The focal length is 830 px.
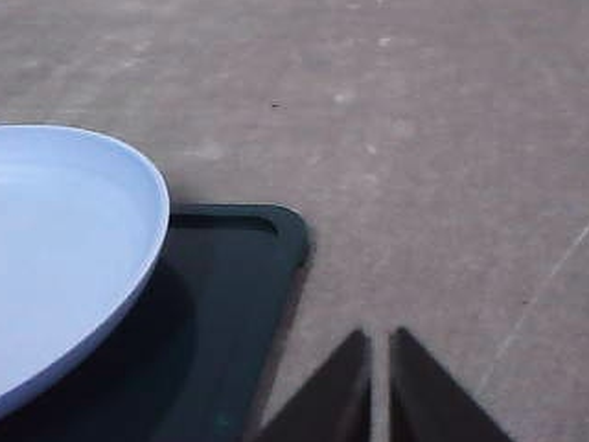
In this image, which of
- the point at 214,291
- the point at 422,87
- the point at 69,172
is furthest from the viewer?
the point at 422,87

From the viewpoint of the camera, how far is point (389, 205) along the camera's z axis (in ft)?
1.262

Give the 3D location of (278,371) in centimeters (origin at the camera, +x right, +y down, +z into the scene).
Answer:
(-0.5, 5.4, 30.7)

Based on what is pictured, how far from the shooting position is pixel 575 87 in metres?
0.463

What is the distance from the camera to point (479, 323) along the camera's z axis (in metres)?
0.314

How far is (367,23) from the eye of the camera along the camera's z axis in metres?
0.572

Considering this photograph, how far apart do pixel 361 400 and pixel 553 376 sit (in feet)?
0.675

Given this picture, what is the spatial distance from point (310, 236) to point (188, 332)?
0.074 m

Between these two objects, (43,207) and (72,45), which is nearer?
(43,207)

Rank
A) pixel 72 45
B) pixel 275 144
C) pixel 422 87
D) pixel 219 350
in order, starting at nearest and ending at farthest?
pixel 219 350 < pixel 275 144 < pixel 422 87 < pixel 72 45

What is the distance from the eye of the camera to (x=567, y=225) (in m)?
0.356

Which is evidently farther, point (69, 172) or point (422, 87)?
point (422, 87)

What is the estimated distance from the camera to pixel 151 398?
0.298 m

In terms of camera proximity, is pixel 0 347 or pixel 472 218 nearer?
pixel 0 347

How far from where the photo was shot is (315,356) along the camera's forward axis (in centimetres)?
31.1

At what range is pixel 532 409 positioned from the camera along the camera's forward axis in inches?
10.92

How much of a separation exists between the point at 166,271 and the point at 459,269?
0.122m

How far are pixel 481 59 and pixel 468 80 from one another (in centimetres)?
3.1

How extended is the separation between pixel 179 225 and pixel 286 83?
0.502 feet

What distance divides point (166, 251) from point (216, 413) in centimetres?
9.9

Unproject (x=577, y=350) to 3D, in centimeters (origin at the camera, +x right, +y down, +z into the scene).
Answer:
(10.1, 4.7, 29.6)

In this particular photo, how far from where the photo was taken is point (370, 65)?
51.3 centimetres

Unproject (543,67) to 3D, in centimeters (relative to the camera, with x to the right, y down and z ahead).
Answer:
(15.1, -9.3, 48.8)
